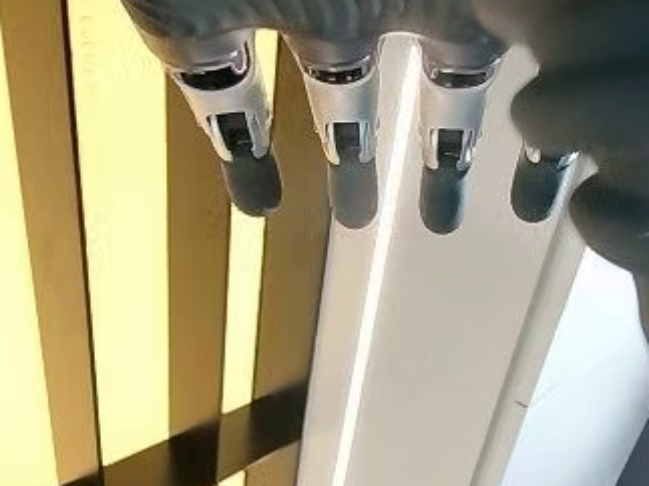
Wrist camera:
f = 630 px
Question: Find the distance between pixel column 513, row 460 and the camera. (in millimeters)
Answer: Pixel column 513, row 460 sits about 815 mm away.

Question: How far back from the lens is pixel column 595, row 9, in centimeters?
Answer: 4.9 cm, roughly.

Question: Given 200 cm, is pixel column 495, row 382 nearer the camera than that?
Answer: Yep.

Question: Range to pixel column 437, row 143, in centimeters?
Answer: Depth: 17.1 cm.

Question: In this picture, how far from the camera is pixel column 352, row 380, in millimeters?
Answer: 971 mm from the camera.

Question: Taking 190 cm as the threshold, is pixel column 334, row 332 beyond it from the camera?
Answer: Nope.

